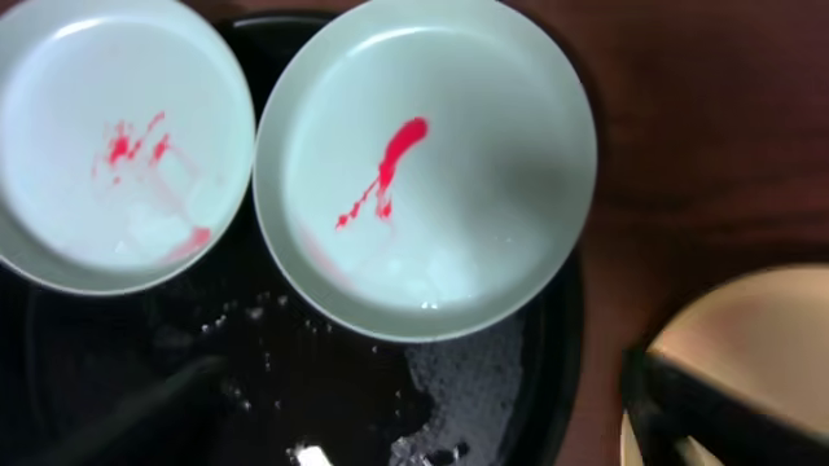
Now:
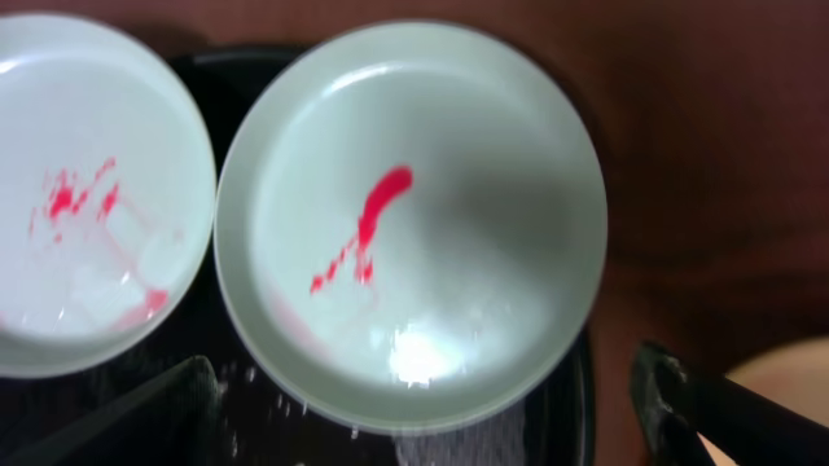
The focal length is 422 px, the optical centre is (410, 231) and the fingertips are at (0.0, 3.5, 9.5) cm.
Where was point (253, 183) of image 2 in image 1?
[287, 132]
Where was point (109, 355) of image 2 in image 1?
[157, 281]
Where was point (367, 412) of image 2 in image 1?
[385, 328]
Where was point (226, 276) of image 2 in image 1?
[263, 214]
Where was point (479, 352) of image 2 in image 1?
[482, 280]
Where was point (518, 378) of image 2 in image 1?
[515, 300]
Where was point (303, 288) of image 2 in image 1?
[330, 225]
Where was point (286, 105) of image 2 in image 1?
[318, 63]
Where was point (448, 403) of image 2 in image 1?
[454, 320]
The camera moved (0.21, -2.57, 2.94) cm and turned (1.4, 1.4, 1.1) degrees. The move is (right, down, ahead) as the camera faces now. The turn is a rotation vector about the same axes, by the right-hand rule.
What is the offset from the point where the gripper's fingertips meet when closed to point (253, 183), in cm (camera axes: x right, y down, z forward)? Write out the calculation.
Match in image 1: (287, 132)
Lens distortion: small
With the camera's turn undone = (287, 132) rotated by (-1.4, -1.4, -1.1) degrees = (275, 145)
Disparity in y = 145 - 183 = -38 px
Pixels from centre = 145 - 231 = -86 px
Depth = (focal length × move down - pixels from centre × move ahead) / disparity = (422 × (-2.57) - (-86) × 2.94) / (-38) = (-1084.54 - (-252.84)) / (-38) = -831.7 / (-38) = 21.9 cm
Right of the camera = (x - centre x) × depth / focal length = (253 - 410) × 21.9 / 422 = -8.1 cm
Down from the camera = (y - centre y) × depth / focal length = (183 - 231) × 21.9 / 422 = -2.5 cm
Offset = (right, down, depth) - fingertips = (-8.1, -2.5, 21.9) - (0.0, 3.5, 9.5) = (-8.1, -6.0, 12.4) cm
Is that point where the fingertips would close? no
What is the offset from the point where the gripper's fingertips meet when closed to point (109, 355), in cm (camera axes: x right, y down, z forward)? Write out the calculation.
Match in image 1: (157, 281)
Lens distortion: small
With the camera's turn undone = (157, 281) rotated by (-1.4, -1.4, -1.1) degrees = (143, 297)
Disparity in y = 297 - 355 = -58 px
Pixels from centre = 297 - 231 = 66 px
Depth = (focal length × move down - pixels from centre × move ahead) / disparity = (422 × (-2.57) - 66 × 2.94) / (-58) = (-1084.54 - 194.04) / (-58) = -1278.58 / (-58) = 22.0 cm
Right of the camera ≈ -16.0 cm
Down from the camera ≈ 6.5 cm
Offset = (right, down, depth) - fingertips = (-16.0, 6.5, 22.0) - (0.0, 3.5, 9.5) = (-16.0, 3.0, 12.5) cm
Is that point where the fingertips would close? no
